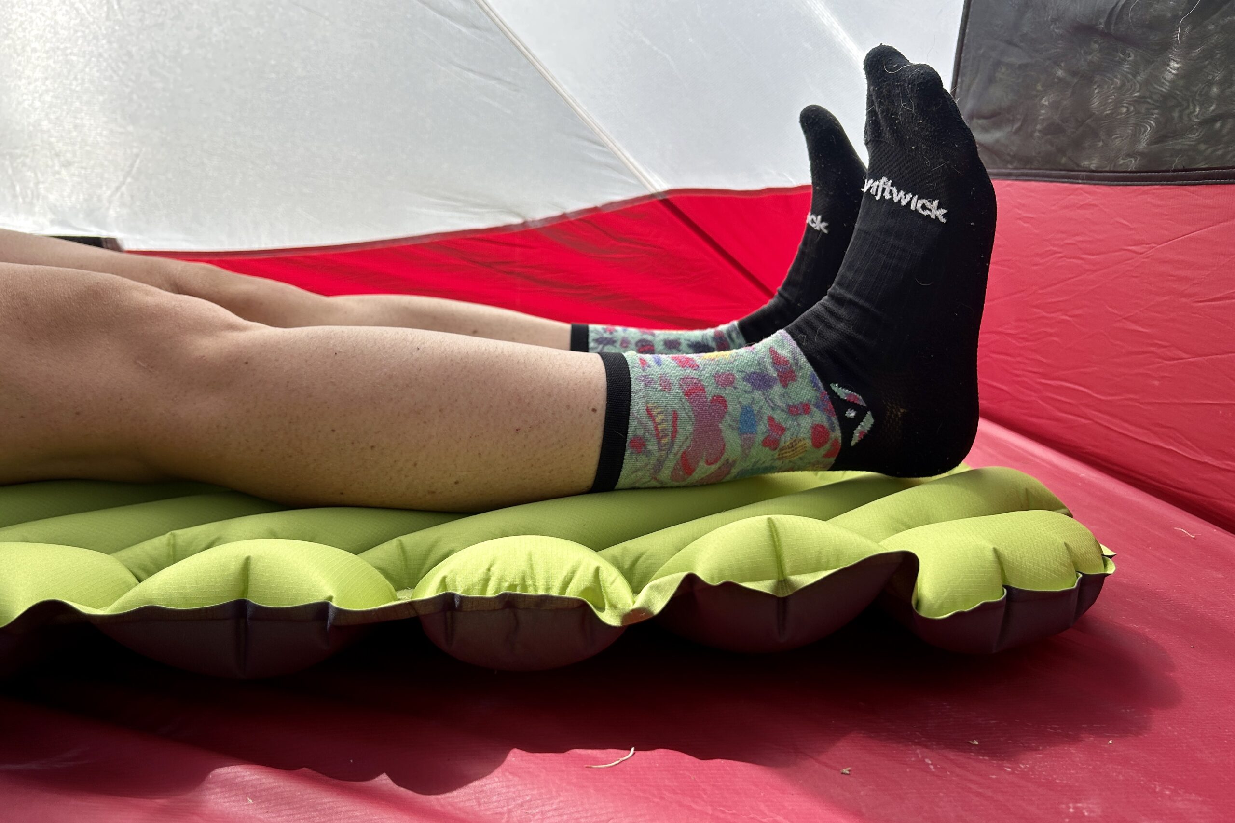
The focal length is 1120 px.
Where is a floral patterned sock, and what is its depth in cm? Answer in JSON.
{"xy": [849, 338], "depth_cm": 68.9}
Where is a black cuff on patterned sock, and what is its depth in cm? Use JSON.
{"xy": [614, 421], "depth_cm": 63.5}
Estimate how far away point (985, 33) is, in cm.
100.8
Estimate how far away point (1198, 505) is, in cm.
82.0
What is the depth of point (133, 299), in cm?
63.0
